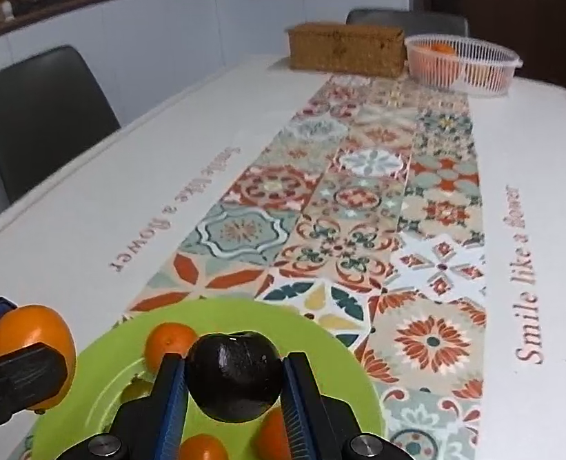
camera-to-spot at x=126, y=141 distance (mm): 655
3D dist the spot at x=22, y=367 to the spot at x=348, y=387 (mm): 197
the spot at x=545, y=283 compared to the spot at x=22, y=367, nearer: spot at x=22, y=367
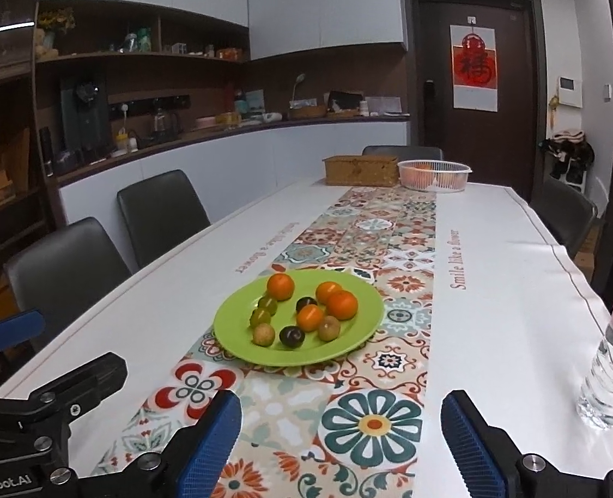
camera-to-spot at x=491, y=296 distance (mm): 437
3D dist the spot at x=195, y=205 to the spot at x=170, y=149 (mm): 294
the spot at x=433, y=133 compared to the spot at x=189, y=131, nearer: spot at x=189, y=131
